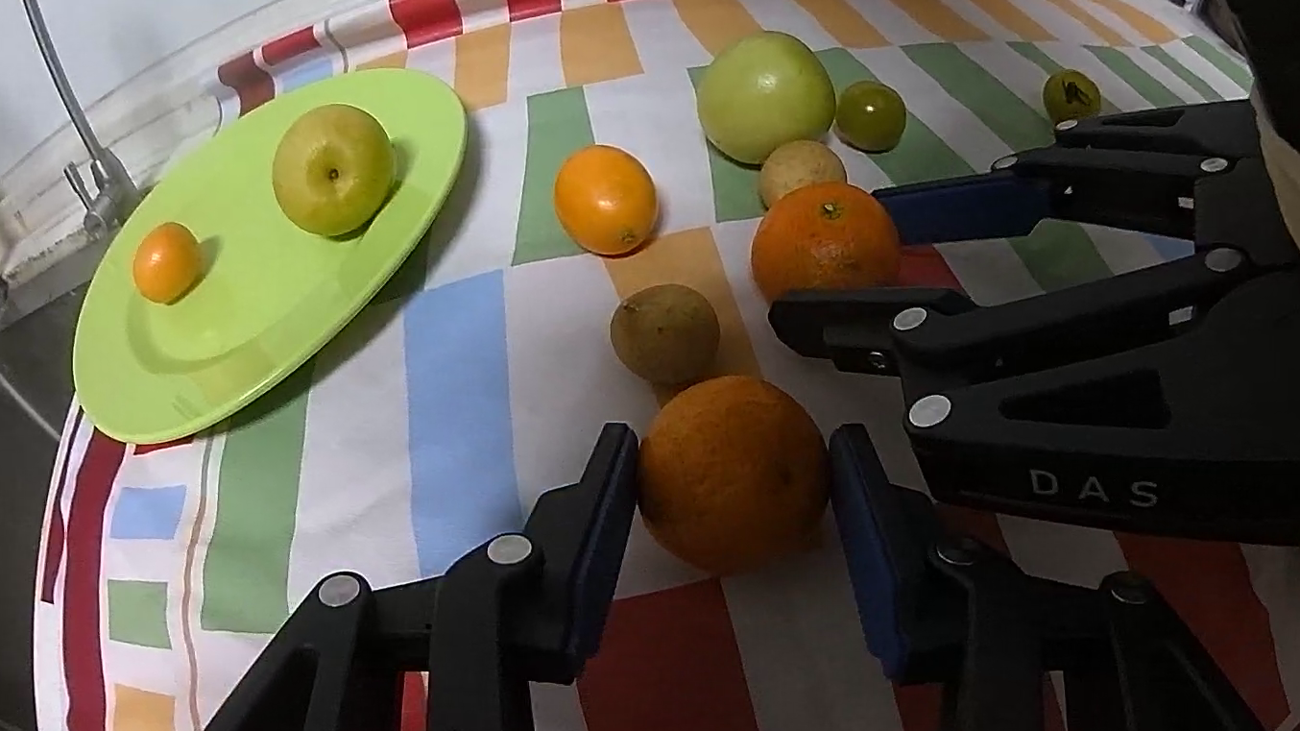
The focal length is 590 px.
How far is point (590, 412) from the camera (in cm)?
15.0
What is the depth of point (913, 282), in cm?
18.1
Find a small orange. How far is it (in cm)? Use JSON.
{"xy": [603, 189], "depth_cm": 17.4}
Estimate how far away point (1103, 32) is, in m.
0.349
